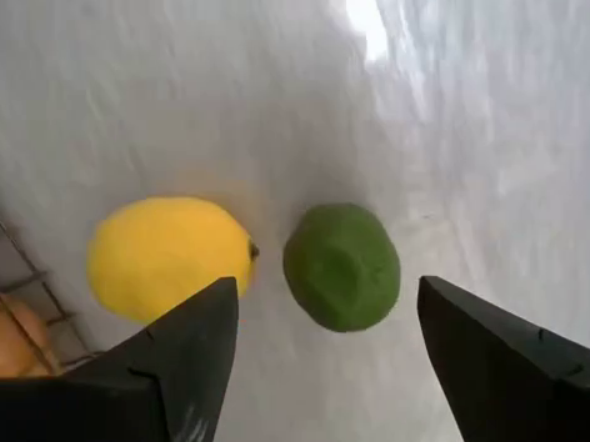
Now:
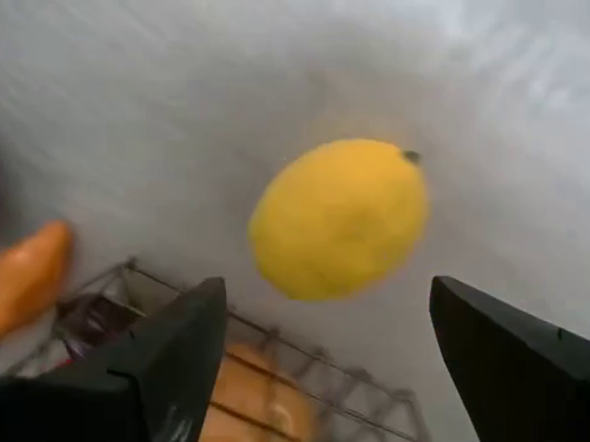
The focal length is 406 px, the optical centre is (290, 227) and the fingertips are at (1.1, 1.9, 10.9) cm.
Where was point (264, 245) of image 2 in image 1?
[102, 259]
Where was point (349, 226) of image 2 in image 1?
[176, 274]
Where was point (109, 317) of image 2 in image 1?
out of view
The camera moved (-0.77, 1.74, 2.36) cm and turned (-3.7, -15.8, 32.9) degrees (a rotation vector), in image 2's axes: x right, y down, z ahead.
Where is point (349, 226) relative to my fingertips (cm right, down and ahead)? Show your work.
In image 1: (176, 274)
Lens distortion: small
With the camera's turn undone = (176, 274) rotated by (3.7, 15.8, -32.9) degrees = (320, 269)
Parallax in y = 269 − 226 = 43 px
Pixels from centre = 269 − 227 = 42 px
Depth = (focal length × move down − pixels from centre × move ahead) / parallax = (406 × 1.74 − 42 × 2.36) / 43 = (706.44 − 99.12) / 43 = 607.32 / 43 = 14.1 cm
Right of the camera = (x − centre x) × depth / focal length = (349 − 290) × 14.1 / 406 = 2.0 cm
Down from the camera = (y − centre y) × depth / focal length = (226 − 227) × 14.1 / 406 = 0.0 cm
Offset = (right, down, depth) − fingertips = (2.0, 0.0, 14.1) − (1.1, 1.9, 10.9) = (0.9, -1.9, 3.2) cm
Would closing now pinch that exact spot? no
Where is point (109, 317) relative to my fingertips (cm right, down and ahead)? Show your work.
In image 1: out of view, so can't triangulate
Estimated depth ≈ 16.5 cm
Right of the camera = (x − centre x) × depth / focal length = (109 − 290) × 16.5 / 406 = -7.4 cm
Down from the camera = (y − centre y) × depth / focal length = (317 − 227) × 16.5 / 406 = 3.7 cm
Offset = (right, down, depth) − fingertips = (-7.4, 3.7, 16.5) − (1.1, 1.9, 10.9) = (-8.5, 1.8, 5.6) cm
Would closing now pinch that exact spot? no
